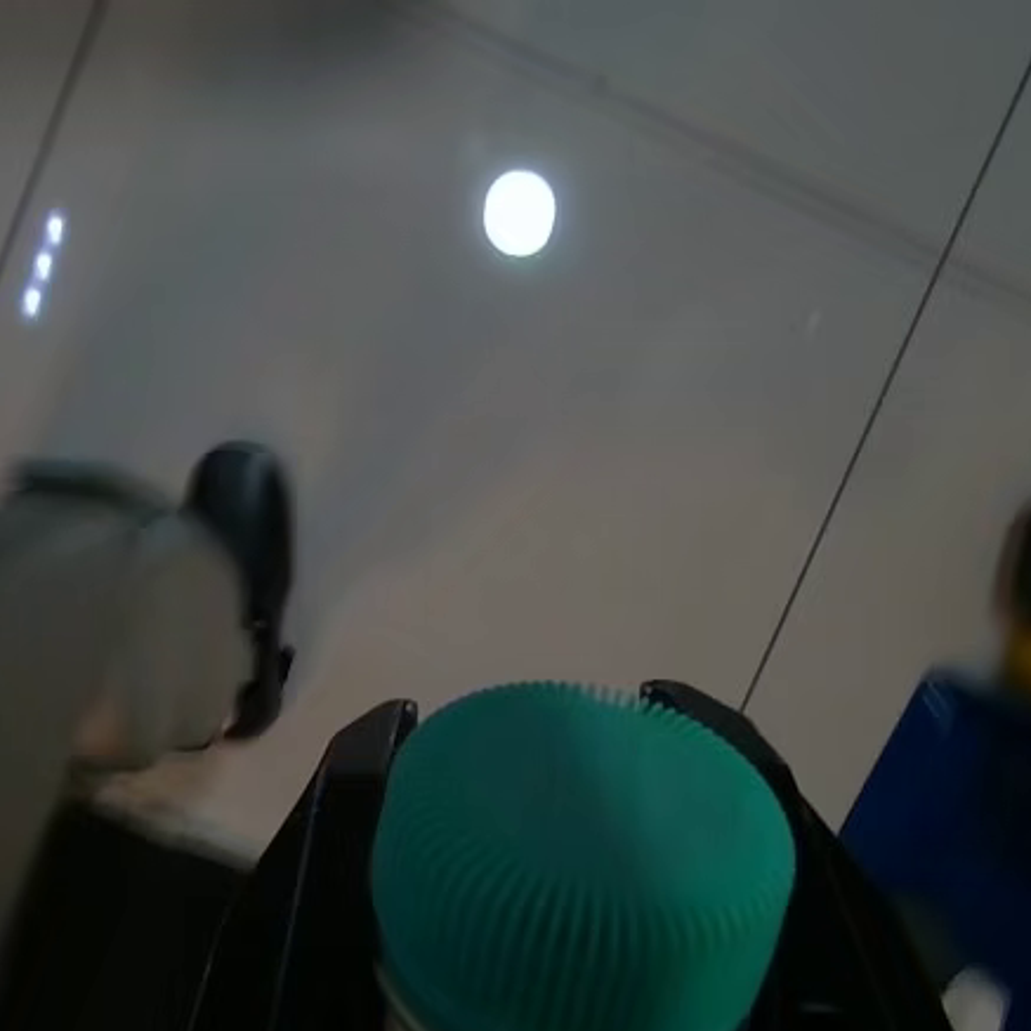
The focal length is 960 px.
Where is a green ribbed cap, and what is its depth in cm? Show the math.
Location: (581, 878)
Opposite edges: (376, 841), (774, 940)
Apparent span = √((774 − 376)² + (940 − 841)²) = 410 px
True span ≈ 2.8 cm
Depth = focal length × true span / apparent span = 960 × 2.8 / 410 = 6.6 cm
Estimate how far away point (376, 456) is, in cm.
61.5
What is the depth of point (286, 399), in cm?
60.7
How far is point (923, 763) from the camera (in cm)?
66.8
